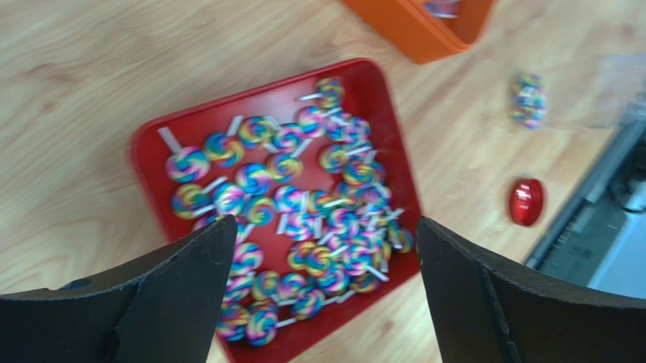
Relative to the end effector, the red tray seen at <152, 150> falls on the left.
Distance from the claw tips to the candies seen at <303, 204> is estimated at 131 mm.
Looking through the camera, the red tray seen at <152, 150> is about 232 mm away.
